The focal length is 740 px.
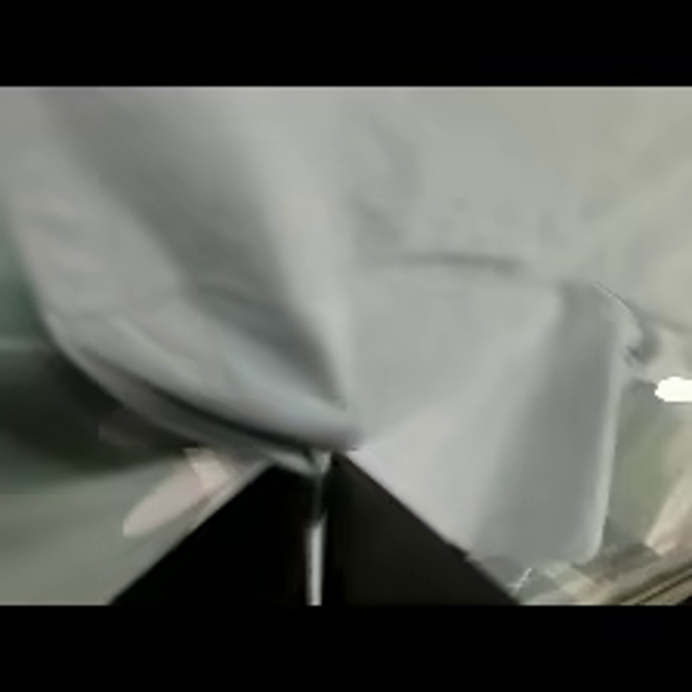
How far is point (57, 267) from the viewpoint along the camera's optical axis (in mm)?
114

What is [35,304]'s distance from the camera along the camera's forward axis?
113 millimetres

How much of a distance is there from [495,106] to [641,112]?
0.172ft

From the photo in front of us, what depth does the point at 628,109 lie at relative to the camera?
17.6 centimetres

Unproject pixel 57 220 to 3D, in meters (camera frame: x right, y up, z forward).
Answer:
(-0.040, 0.021, 0.112)

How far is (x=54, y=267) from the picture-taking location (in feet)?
0.37

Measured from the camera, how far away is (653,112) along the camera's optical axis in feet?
0.60

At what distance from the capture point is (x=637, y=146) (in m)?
0.19

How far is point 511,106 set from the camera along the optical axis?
152 mm

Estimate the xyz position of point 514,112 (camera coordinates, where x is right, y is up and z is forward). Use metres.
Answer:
(0.040, 0.051, 0.153)

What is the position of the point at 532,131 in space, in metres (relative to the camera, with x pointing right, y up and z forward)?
(0.045, 0.049, 0.160)

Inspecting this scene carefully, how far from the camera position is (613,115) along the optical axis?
17.4 cm

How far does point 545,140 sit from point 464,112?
29mm

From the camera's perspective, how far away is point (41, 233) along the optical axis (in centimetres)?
11.1
